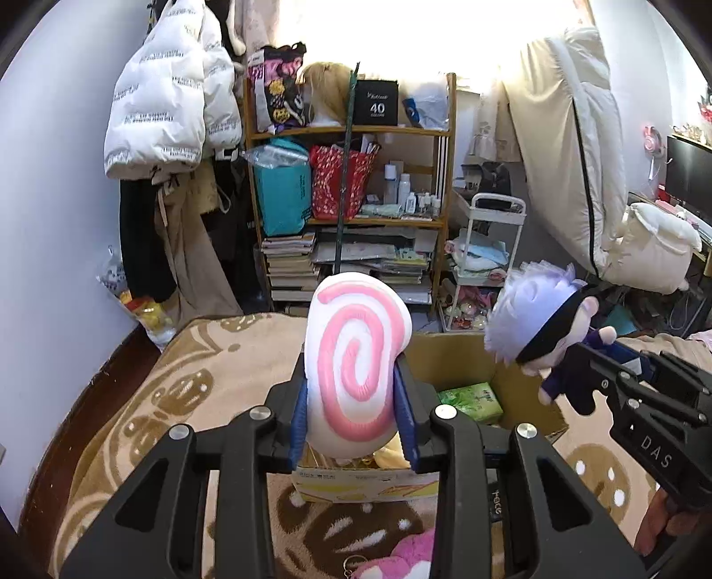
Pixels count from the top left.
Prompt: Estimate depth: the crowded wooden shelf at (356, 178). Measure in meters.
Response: 0.853m

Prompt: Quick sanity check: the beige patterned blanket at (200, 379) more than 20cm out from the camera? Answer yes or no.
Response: yes

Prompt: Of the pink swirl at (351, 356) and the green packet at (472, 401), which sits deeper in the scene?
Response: the green packet

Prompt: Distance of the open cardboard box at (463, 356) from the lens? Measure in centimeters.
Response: 29.2cm

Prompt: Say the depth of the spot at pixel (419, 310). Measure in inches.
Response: 44.1in

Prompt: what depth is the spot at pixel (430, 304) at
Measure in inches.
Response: 42.0in

